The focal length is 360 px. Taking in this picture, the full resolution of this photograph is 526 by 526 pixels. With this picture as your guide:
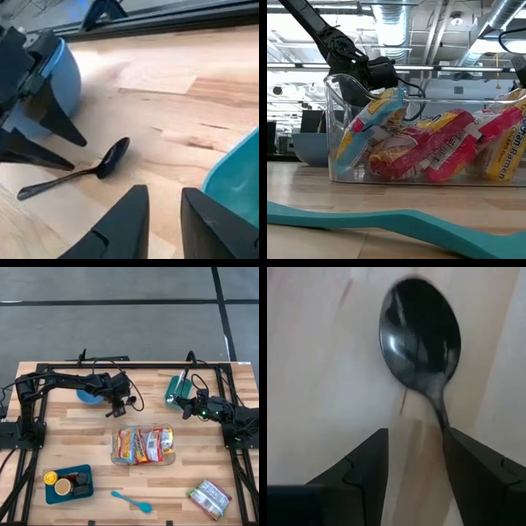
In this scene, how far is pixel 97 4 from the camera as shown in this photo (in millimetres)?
593

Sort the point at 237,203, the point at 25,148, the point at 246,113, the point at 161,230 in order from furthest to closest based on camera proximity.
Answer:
the point at 25,148 > the point at 246,113 > the point at 161,230 > the point at 237,203

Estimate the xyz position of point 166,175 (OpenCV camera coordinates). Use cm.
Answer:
(3.1, 3.8, 29.1)

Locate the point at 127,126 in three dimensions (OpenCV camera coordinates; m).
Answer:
(-0.002, -0.003, 0.373)

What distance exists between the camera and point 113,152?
0.338 metres

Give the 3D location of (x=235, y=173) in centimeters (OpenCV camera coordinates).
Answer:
(5.5, 2.3, 18.4)

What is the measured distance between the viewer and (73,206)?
1.112 ft

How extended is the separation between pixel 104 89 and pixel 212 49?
0.488ft

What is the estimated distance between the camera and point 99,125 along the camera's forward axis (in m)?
0.409

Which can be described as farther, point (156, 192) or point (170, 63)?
point (170, 63)

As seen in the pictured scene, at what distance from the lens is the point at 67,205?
1.128 ft

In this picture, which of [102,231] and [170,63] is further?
[170,63]

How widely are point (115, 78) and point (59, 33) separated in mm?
272

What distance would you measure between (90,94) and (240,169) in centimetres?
31.6

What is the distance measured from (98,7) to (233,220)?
567 millimetres

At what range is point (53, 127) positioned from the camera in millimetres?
367

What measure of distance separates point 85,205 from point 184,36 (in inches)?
9.00

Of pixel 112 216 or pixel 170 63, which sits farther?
pixel 170 63

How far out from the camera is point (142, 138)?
0.343 metres

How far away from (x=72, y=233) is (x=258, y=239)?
266 millimetres

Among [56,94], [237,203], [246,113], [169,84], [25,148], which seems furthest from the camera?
[56,94]

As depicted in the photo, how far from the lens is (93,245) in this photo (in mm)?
67

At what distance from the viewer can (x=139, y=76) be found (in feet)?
1.403
